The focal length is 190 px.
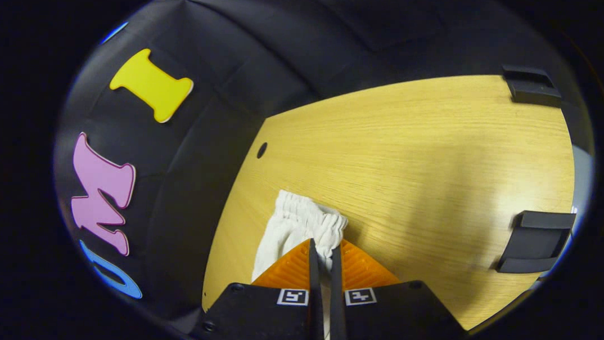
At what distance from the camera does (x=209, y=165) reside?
0.546 m

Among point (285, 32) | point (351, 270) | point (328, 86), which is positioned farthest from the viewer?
point (328, 86)

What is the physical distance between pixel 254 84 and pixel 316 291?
68.1 cm

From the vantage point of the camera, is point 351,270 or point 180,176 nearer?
point 351,270

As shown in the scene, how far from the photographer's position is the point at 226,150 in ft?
1.902

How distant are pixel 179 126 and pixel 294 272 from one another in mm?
555

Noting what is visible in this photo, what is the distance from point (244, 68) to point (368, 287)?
0.688m

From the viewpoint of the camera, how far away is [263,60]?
1.619 feet

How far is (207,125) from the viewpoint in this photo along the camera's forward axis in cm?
51.0

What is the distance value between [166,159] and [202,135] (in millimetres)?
151

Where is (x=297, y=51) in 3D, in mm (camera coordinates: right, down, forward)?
(-26, -418, 451)

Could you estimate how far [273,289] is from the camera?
67mm

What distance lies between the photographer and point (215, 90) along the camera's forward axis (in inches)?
19.32

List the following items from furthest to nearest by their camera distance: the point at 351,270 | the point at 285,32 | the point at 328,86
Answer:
the point at 328,86
the point at 285,32
the point at 351,270

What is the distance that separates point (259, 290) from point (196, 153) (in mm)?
557

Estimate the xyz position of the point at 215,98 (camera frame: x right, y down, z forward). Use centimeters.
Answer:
(-29.0, -25.9, 50.2)

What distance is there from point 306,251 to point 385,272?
0.058 metres

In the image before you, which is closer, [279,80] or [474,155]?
[474,155]

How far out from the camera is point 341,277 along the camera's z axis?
0.271ft

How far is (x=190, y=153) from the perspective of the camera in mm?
490

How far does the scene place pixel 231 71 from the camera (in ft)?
1.643

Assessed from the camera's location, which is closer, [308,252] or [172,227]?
[308,252]

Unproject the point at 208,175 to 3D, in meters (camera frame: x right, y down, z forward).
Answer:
(-0.316, 0.025, 0.549)
